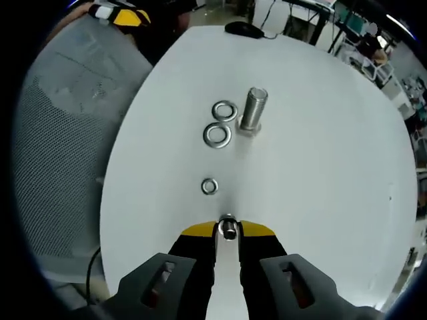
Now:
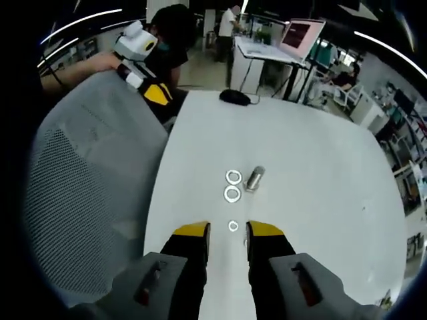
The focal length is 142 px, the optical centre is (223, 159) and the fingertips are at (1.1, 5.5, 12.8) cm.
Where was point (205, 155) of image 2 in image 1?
[191, 83]
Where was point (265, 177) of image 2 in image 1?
[267, 110]
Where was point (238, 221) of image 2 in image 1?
[219, 180]
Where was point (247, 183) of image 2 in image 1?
[241, 119]
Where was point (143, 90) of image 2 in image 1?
[112, 18]
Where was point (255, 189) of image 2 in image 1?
[254, 131]
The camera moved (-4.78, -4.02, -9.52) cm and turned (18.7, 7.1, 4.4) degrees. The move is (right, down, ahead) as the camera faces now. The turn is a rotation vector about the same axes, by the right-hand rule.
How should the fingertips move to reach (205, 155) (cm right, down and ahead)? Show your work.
Match in image 1: (191, 83)
Lens distortion: too large to triangulate
Depth by eye ≈ 32.9 cm
Right of the camera = (x − centre x) × depth ÷ focal length = (205 − 223) × 32.9 ÷ 142 = -4.2 cm
Down from the camera = (y − centre y) × depth ÷ focal length = (155 − 159) × 32.9 ÷ 142 = -0.9 cm
Offset = (right, down, depth) − fingertips = (-4.2, -0.9, 32.9) − (1.1, 5.5, 12.8) = (-5.3, -6.4, 20.1) cm
Between the fingers? no
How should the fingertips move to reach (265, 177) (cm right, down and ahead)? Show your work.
Match in image 1: (267, 110)
Lens distortion: too large to triangulate
Depth by eye ≈ 30.6 cm
Right of the camera ≈ 9.4 cm
Down from the camera ≈ 3.9 cm
Offset = (right, down, depth) − fingertips = (9.4, 3.9, 30.6) − (1.1, 5.5, 12.8) = (8.3, -1.6, 17.8) cm
Between the fingers? no
